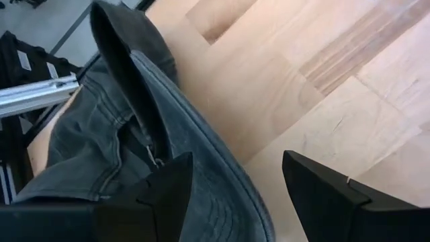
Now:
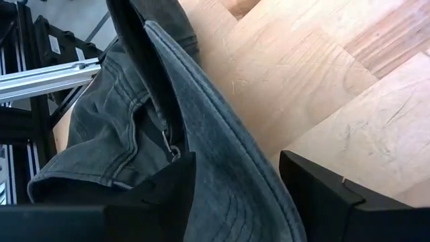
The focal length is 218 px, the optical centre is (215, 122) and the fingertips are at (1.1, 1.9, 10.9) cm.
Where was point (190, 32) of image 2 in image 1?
[168, 56]
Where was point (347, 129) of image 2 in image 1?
[304, 137]
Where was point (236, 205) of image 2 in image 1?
[217, 206]
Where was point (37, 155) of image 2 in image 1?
[12, 176]
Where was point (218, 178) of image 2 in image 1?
[200, 185]
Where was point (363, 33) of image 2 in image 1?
[312, 59]
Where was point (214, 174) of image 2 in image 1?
[197, 181]
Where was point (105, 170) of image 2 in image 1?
[91, 185]
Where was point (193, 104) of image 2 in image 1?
[177, 123]
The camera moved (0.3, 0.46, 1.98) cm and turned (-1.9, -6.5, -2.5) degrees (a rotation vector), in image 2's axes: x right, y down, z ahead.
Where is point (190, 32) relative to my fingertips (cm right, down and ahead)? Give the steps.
In image 1: (168, 56)
Lens distortion: small
Without the rotation = (168, 56) rotated by (1.9, 6.5, 2.5) degrees = (196, 48)
Shift in y = 48 - 32 = 16 px
Pixels from centre = 48 - 122 = -74 px
Depth = (focal length × move down - pixels from centre × move ahead) / shift = (218 × 0.46 - (-74) × 1.98) / 16 = (100.28 - (-146.52)) / 16 = 246.8 / 16 = 15.4 cm
Right of the camera = (x - centre x) × depth / focal length = (190 - 215) × 15.4 / 218 = -1.8 cm
Down from the camera = (y - centre y) × depth / focal length = (32 - 122) × 15.4 / 218 = -6.4 cm
From the fingertips = (right, down, depth) - fingertips = (-1.8, -6.4, 15.4) - (1.1, 1.9, 10.9) = (-2.9, -8.3, 4.5) cm
Between the fingers? no
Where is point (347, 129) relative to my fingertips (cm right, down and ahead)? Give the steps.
In image 1: (304, 137)
Lens distortion: small, but the point shifts too little to triangulate reliably
Estimated depth ≈ 11.6 cm
Right of the camera = (x - centre x) × depth / focal length = (347 - 215) × 11.6 / 218 = 7.0 cm
Down from the camera = (y - centre y) × depth / focal length = (129 - 122) × 11.6 / 218 = 0.4 cm
From the fingertips = (right, down, depth) - fingertips = (7.0, 0.4, 11.6) - (1.1, 1.9, 10.9) = (5.9, -1.5, 0.7) cm
Between the fingers? no
